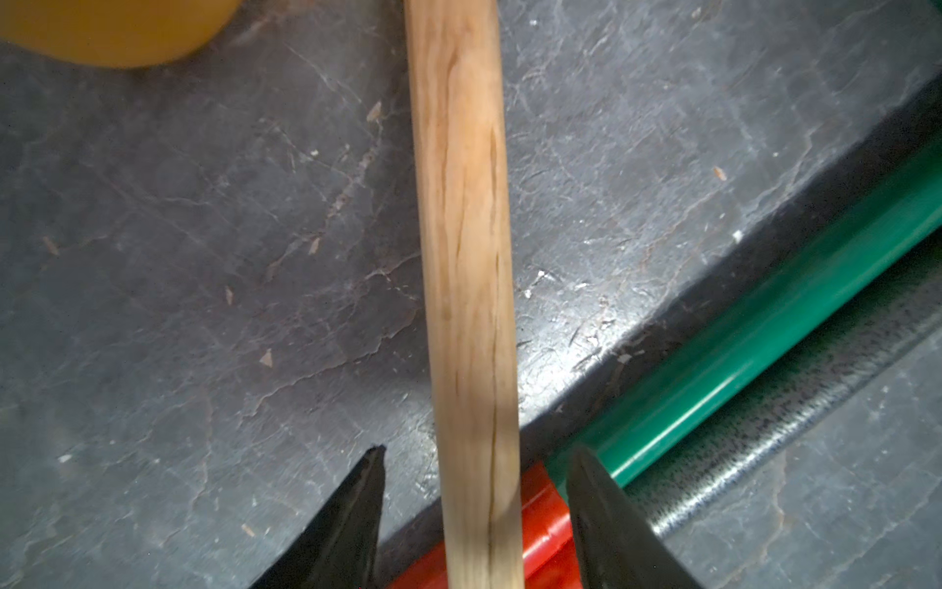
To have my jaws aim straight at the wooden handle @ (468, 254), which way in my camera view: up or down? Up.
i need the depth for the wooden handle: ~8.5 cm.
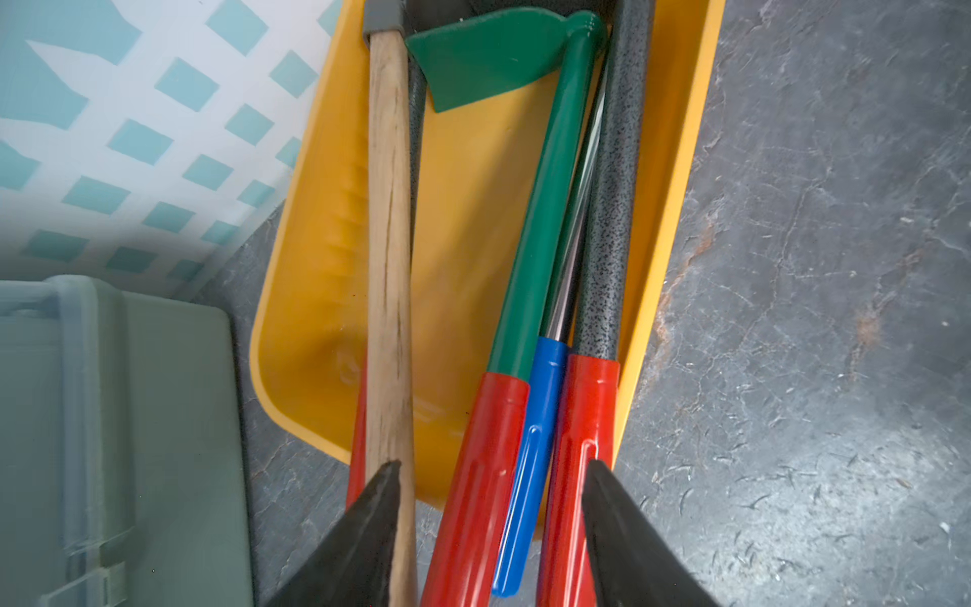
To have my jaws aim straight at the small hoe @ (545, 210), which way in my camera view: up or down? Up.
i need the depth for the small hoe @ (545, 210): ~18.4 cm.
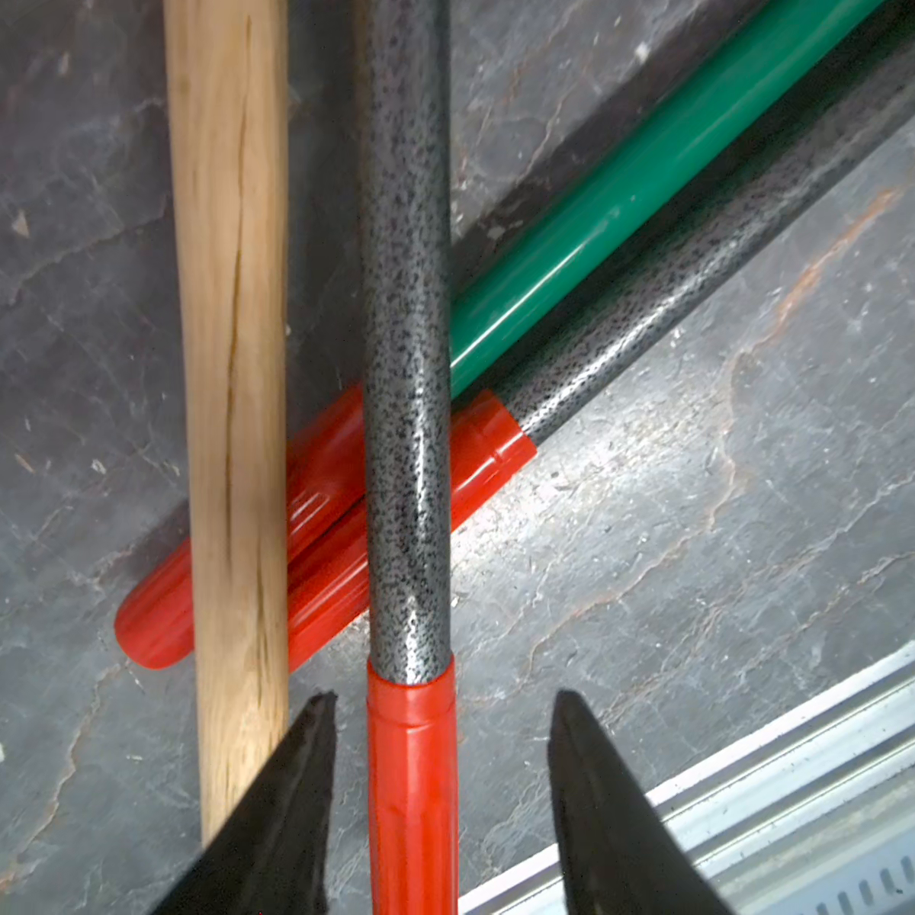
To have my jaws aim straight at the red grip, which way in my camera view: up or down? Down.
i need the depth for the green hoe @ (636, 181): ~13.8 cm.
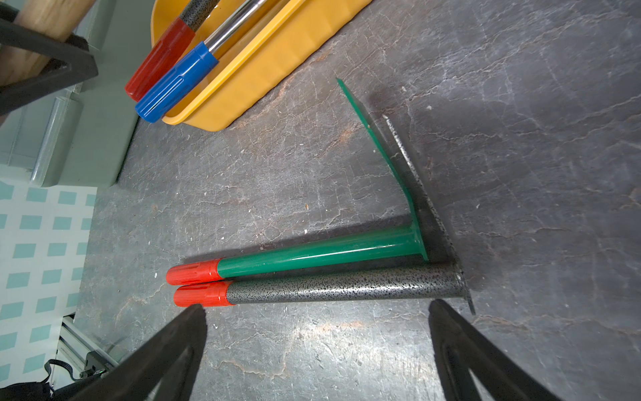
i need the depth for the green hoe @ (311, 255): ~20.8 cm.
